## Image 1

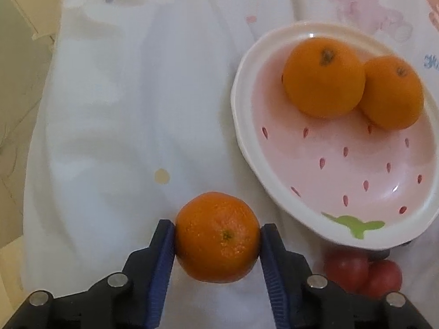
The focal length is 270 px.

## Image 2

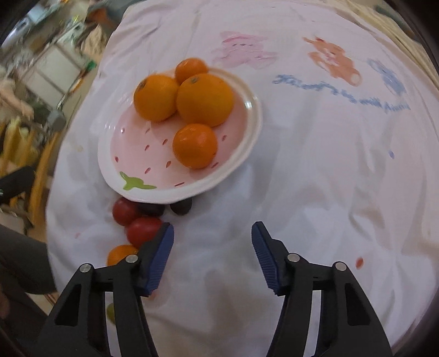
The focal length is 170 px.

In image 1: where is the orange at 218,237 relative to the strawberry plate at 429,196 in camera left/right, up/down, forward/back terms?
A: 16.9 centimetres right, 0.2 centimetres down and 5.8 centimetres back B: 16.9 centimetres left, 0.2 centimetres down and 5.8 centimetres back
B: 16.9 centimetres left, 0.2 centimetres down and 5.8 centimetres back
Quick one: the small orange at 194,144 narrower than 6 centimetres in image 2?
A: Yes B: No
A: Yes
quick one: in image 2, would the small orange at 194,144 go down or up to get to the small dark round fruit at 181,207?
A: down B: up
A: down
